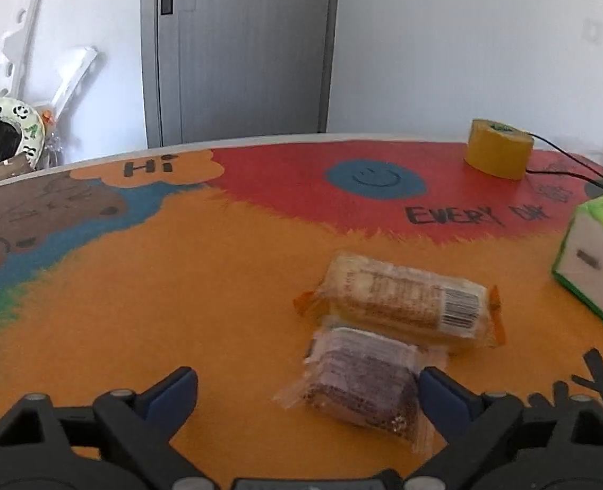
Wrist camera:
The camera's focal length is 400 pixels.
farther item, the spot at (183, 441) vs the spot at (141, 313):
spot at (141, 313)
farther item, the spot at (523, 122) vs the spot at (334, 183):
spot at (523, 122)
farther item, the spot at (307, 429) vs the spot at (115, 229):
spot at (115, 229)
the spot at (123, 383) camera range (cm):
15.8
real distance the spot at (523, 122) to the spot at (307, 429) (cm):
89.3
